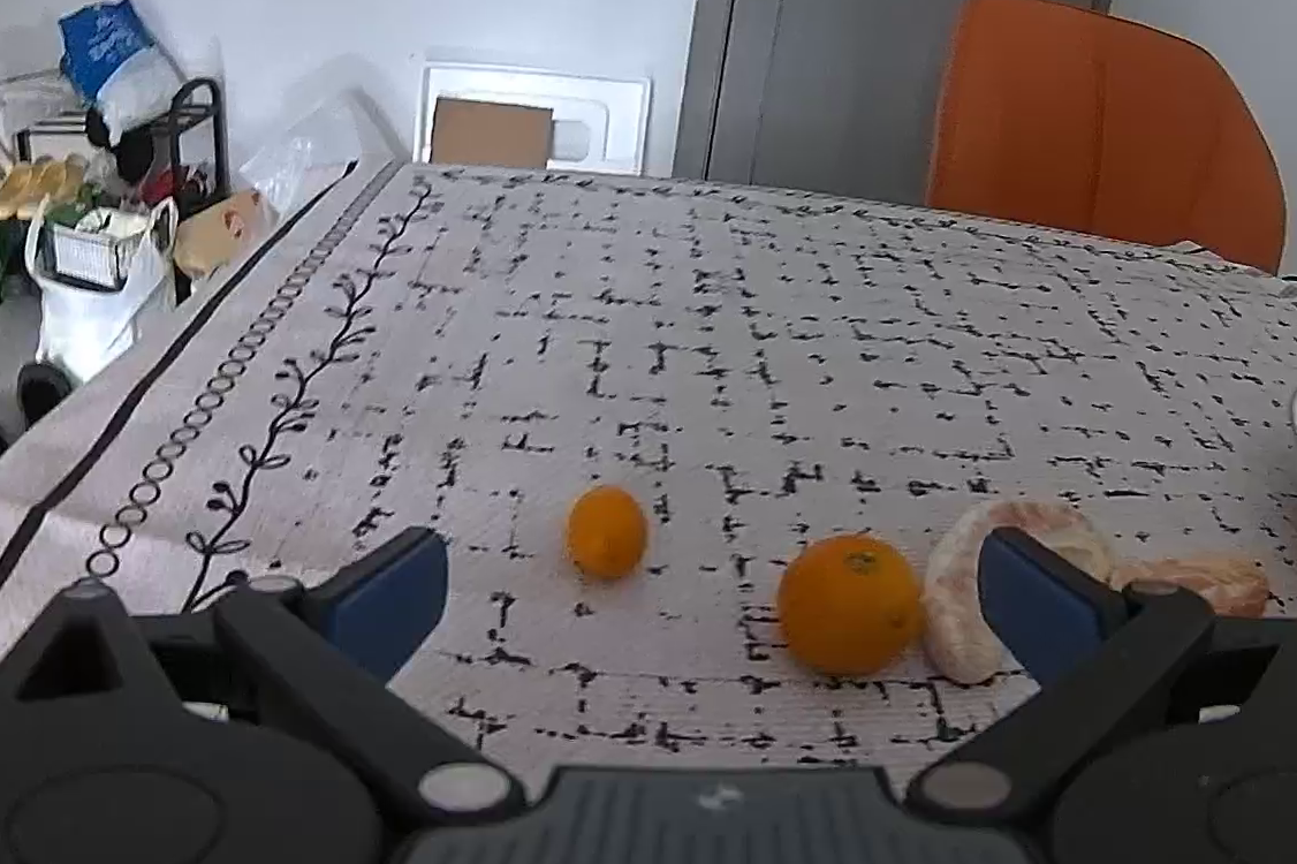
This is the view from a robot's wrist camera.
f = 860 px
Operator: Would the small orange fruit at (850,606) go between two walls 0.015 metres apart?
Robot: No
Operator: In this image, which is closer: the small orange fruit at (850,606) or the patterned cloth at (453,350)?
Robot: The small orange fruit
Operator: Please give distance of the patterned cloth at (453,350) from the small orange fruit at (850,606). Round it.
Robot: 19 centimetres
